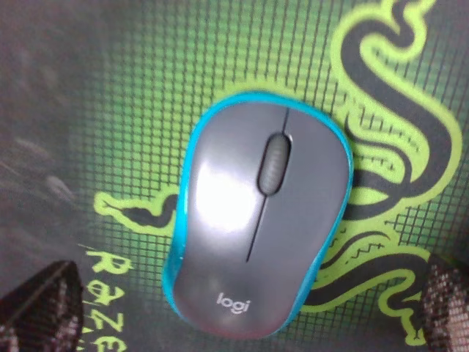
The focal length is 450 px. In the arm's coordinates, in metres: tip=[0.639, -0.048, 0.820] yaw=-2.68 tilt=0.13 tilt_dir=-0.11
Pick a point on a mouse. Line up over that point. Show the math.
Mouse: pixel (267, 175)
Where the gripper would land: (250, 238)
Error right in the image ≈ 0.005 m
Error up in the image ≈ 0.021 m
Image right, in the arm's axes = (cos(yaw), sin(yaw)) = (cos(-2.68), sin(-2.68)) = (-0.895, -0.445)
Image up, in the arm's axes = (-sin(yaw), cos(yaw)) = (0.445, -0.895)
Move = error right * image right + error up * image up = 0.005 * (-0.895, -0.445) + 0.021 * (0.445, -0.895) = (0.005, -0.021) m
New position = tip + move = (0.639, -0.048) + (0.005, -0.021) = (0.644, -0.069) m
Distance to move = sqrt(0.005^2 + (-0.021)^2) = 0.022 m
Lined up already (within 0.02 m)? 0.022 >= 0.02, so no
